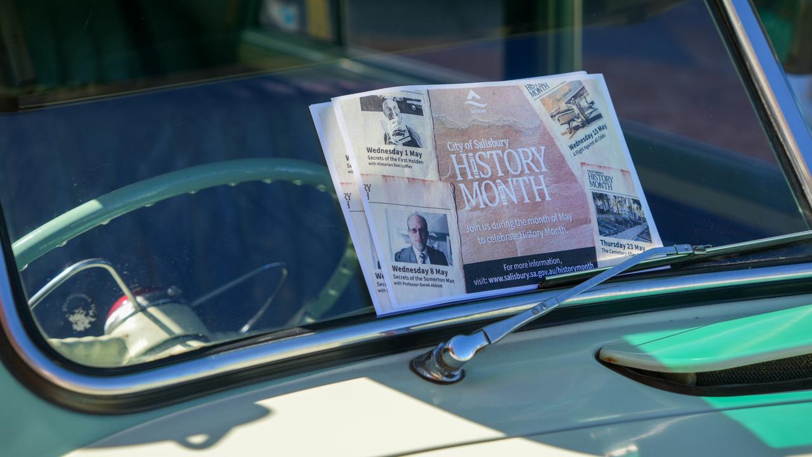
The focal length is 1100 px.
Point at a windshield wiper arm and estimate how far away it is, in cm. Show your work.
Position in the image: (492, 332)
Edge pixels: (417, 372), (707, 247)
Apparent size = sqrt((707 - 417)^2 + (372 - 247)^2) = 316 px
Physical size: about 29.4 cm
Depth = focal length * physical size / apparent size = 1100 * 29.4 / 316 = 102.3 cm
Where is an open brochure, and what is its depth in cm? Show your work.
Position in the image: (482, 185)
Edge pixels: (336, 188), (638, 185)
Apparent size = sqrt((638 - 336)^2 + (188 - 185)^2) = 302 px
Physical size: about 30.9 cm
Depth = focal length * physical size / apparent size = 1100 * 30.9 / 302 = 112.5 cm
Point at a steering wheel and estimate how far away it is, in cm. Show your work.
Position in the image: (191, 185)
Edge pixels: (19, 239), (350, 239)
Apparent size = 350 - 19 = 331 px
Physical size: about 34.3 cm
Depth = focal length * physical size / apparent size = 1100 * 34.3 / 331 = 114.0 cm
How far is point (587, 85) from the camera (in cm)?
119.9
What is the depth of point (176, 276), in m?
1.098
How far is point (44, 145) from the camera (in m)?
1.191
